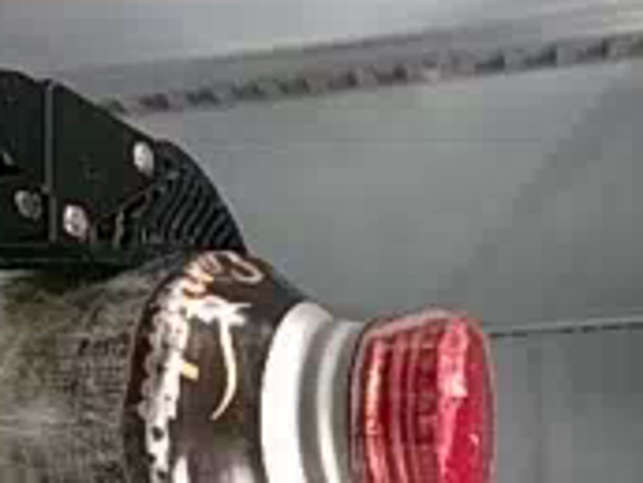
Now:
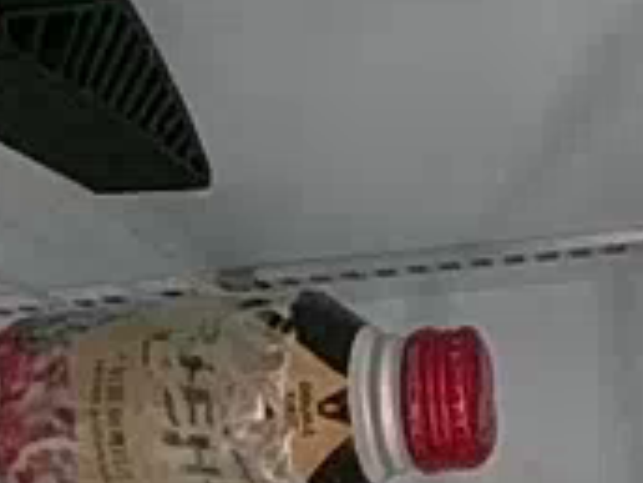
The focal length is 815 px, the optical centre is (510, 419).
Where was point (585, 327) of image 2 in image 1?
[502, 385]
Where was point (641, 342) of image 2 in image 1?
[540, 396]
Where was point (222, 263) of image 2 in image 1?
hidden
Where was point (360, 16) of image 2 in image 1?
[340, 247]
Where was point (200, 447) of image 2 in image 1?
out of view
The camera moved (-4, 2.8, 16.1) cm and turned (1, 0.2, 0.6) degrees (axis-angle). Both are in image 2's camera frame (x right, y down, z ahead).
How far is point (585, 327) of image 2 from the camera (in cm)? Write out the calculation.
Match in image 1: (502, 385)
Lens distortion: small
Without the rotation = (502, 385) rotated by (-1, -0.2, -0.6) degrees = (499, 399)
Parallax in x = 499 - 585 = -86 px
Pixels from centre = 499 - 510 = -11 px
Depth = (focal length * move right - pixels from centre * move ahead) / parallax = (815 * (-4) - (-11) * 16.1) / (-86) = (-3260 - (-177.1)) / (-86) = -3082.9 / (-86) = 35.8 cm
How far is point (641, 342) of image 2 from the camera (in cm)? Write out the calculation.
Match in image 1: (540, 396)
Lens distortion: small
Without the rotation = (540, 396) rotated by (-1, -0.2, -0.6) degrees = (537, 410)
Parallax in x = 537 - 641 = -104 px
Pixels from centre = 537 - 510 = 27 px
Depth = (focal length * move right - pixels from centre * move ahead) / parallax = (815 * (-4) - 27 * 16.1) / (-104) = (-3260 - 434.7) / (-104) = -3694.7 / (-104) = 35.5 cm
